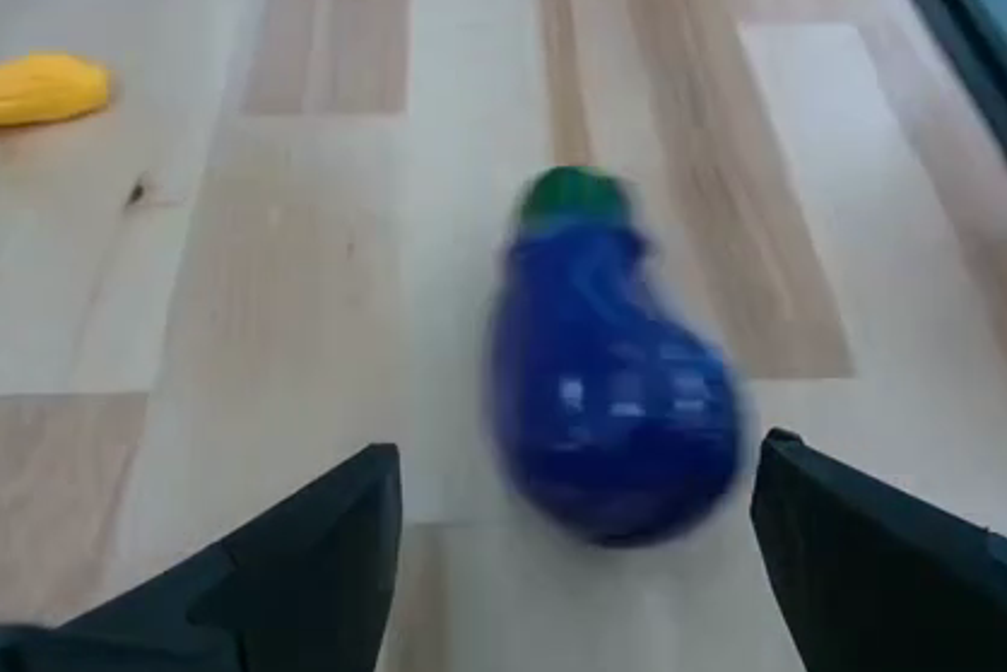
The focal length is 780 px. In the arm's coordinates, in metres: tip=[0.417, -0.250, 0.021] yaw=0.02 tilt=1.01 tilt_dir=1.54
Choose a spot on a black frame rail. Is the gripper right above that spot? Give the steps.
Black frame rail: pixel (974, 42)
Going straight down, the gripper lands at: (571, 474)
Offset right in the picture: about 0.120 m
Offset up in the picture: about 0.140 m
Picture right, in the arm's axes = (cos(yaw), sin(yaw)) = (cos(0.02), sin(0.02)) = (1.000, 0.020)
Picture up, in the arm's axes = (-sin(yaw), cos(yaw)) = (-0.020, 1.000)
Move = offset right * picture right + offset up * picture up = 0.120 * (1.000, 0.020) + 0.140 * (-0.020, 1.000) = (0.117, 0.142) m
New position = tip + move = (0.417, -0.250) + (0.117, 0.142) = (0.534, -0.108) m
Length of the move = sqrt(0.117^2 + 0.142^2) = 0.184 m
Lined up (within 0.02 m)? 0.184 >= 0.02, so no
